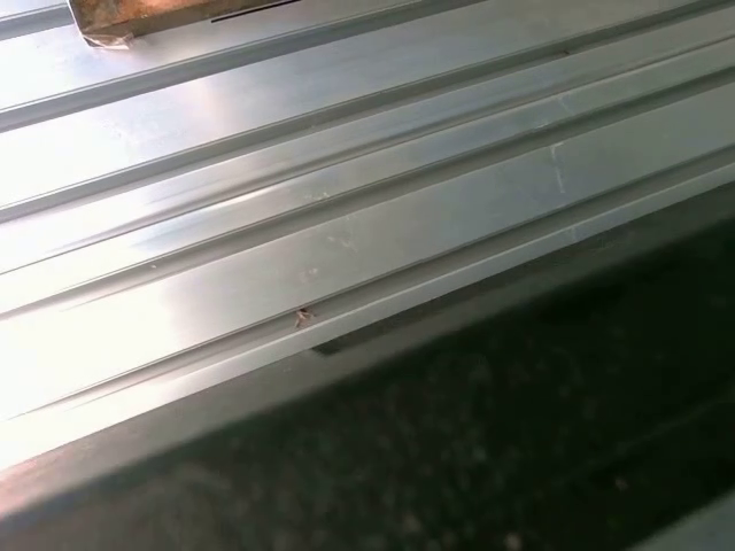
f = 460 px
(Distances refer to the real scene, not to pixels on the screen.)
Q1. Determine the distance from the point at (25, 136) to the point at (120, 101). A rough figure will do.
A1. About 0.04 m, straight-line.

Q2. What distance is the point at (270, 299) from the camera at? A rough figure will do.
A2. Approximately 0.19 m.

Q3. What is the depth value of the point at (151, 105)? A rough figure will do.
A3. The point at (151, 105) sits about 0.20 m away.

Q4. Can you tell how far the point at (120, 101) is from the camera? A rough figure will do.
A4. It's roughly 0.20 m from the lens.

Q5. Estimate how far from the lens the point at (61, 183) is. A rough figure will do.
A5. 0.19 m or so.

